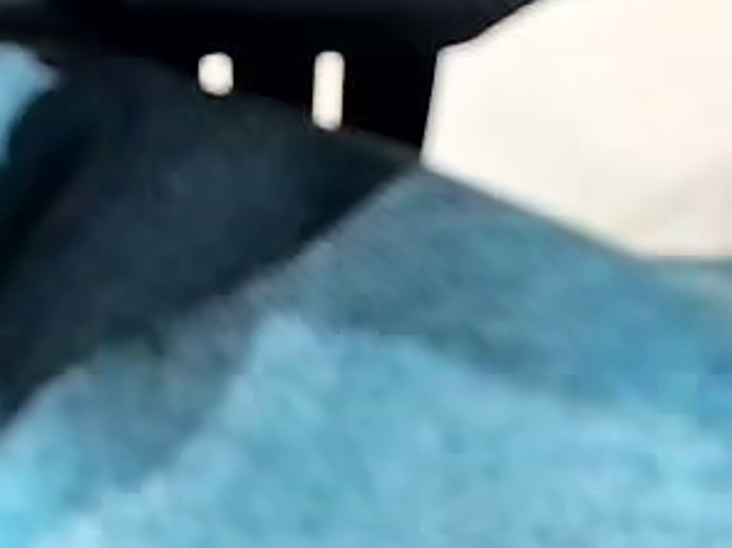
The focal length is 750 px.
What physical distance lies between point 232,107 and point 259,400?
3.3 centimetres

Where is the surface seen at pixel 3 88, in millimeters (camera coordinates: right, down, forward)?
(-43, -22, 83)

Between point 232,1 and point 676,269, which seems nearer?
point 232,1

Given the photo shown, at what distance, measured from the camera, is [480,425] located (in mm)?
76

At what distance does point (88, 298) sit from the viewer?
0.256 feet

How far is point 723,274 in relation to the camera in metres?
0.085

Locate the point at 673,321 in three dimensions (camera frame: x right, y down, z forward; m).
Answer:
(0.029, 0.004, 0.078)

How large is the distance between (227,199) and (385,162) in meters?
0.018

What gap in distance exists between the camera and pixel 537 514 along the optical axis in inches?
2.87

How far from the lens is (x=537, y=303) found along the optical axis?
0.257 ft

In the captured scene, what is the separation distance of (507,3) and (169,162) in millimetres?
38

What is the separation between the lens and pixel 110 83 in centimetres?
8.2

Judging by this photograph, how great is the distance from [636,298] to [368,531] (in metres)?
0.034

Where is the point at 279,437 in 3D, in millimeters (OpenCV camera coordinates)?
(-9, 16, 75)

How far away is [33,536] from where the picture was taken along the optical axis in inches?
2.80

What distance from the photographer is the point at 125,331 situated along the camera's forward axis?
0.253ft

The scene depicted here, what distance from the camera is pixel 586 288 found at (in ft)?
0.256

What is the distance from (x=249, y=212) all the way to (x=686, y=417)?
4.6cm
